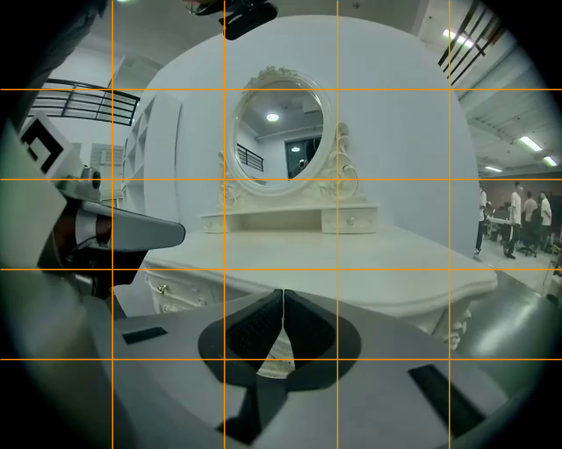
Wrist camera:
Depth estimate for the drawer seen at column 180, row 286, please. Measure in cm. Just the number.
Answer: 25.7
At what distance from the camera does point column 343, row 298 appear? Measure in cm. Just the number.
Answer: 11.6
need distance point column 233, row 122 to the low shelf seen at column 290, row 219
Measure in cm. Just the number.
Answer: 59.5
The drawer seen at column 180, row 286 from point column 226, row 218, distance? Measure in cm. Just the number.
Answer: 31.7
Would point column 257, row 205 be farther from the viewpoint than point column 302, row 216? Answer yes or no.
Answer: yes
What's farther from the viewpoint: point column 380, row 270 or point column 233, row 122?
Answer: point column 233, row 122
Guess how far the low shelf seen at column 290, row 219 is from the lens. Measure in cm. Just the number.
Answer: 50.1
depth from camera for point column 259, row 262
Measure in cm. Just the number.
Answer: 22.5
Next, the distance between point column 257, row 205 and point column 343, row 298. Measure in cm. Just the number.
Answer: 51.9
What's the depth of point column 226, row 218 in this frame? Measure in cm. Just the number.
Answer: 51.9
